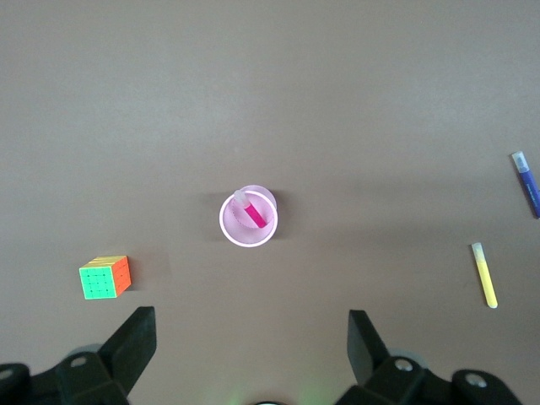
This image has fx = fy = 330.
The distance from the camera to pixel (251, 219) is 59.6 cm.
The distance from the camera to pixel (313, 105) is 56.4 cm.
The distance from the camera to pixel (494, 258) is 60.1 cm.
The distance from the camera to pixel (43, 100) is 58.1 cm.
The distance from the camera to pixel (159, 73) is 56.5 cm.
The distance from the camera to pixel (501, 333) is 62.8 cm.
